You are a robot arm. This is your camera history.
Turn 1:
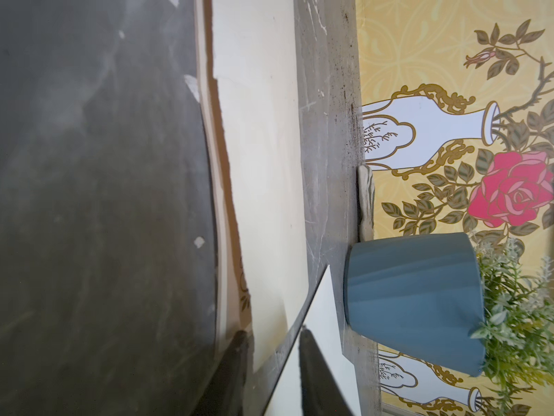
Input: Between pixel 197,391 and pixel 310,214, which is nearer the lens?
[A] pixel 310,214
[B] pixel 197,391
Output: B
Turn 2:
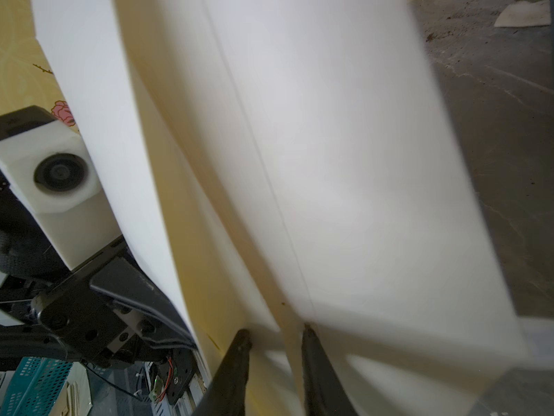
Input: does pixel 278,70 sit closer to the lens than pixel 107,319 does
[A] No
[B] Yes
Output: B
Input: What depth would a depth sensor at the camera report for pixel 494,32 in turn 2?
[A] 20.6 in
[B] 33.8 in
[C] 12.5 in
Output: C
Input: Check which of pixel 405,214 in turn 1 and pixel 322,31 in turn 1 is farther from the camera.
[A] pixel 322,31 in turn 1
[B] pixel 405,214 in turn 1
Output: B
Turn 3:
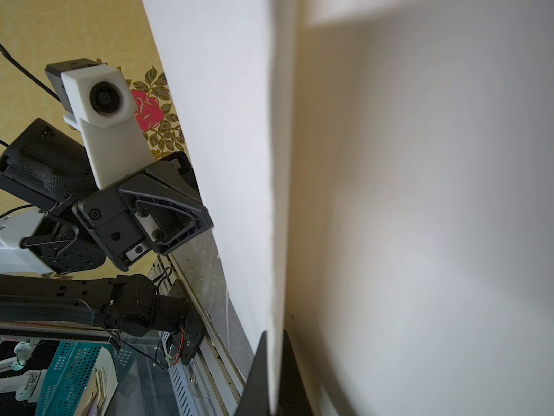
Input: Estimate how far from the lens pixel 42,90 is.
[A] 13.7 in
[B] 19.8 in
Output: B
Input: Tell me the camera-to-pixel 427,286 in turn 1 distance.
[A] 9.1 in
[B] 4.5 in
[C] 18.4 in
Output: A
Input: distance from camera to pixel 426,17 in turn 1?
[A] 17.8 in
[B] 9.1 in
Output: A
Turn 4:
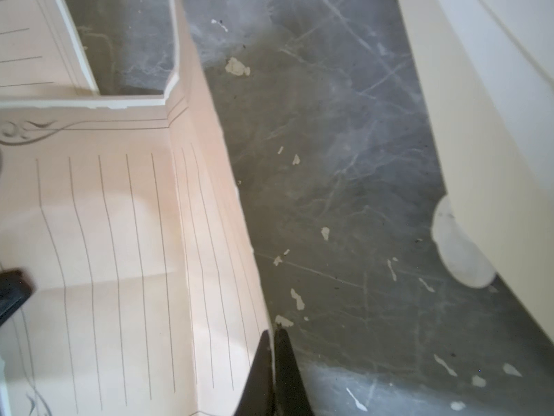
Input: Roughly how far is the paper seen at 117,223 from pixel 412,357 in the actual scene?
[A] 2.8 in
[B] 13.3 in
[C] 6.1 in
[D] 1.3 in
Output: C
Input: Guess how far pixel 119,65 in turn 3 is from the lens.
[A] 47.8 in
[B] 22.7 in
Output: B
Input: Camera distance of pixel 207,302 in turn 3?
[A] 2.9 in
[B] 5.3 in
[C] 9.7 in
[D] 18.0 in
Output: D
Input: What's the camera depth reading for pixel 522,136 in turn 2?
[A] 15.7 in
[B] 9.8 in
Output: B
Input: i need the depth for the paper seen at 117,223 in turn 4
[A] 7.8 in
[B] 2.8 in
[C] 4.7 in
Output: C
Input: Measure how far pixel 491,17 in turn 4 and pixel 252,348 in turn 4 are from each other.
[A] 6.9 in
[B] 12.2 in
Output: A
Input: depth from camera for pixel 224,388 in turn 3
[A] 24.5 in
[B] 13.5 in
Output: B
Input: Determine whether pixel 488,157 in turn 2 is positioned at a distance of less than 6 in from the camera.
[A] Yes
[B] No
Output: B
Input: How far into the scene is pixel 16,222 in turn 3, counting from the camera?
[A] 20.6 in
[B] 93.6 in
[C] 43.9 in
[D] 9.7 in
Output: D
